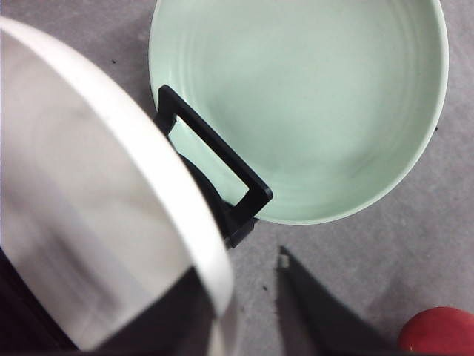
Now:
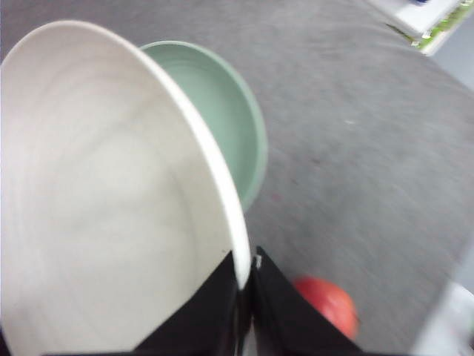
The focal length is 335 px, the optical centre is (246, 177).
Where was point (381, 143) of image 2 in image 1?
out of view
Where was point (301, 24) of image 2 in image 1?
out of view
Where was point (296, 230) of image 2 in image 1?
[408, 225]
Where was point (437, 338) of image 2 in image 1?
out of view
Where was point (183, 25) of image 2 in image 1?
out of view
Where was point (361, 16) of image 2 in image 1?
out of view
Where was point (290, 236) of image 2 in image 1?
[400, 234]
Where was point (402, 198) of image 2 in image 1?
out of view
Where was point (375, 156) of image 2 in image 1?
out of view
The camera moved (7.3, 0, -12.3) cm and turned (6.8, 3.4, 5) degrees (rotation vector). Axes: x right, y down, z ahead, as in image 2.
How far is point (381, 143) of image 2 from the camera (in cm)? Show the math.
Match in image 1: out of view, so can't triangulate
Depth by eye ≈ 54.4 cm
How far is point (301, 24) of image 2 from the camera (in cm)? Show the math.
Match in image 1: out of view, so can't triangulate
Depth by eye ≈ 63.3 cm
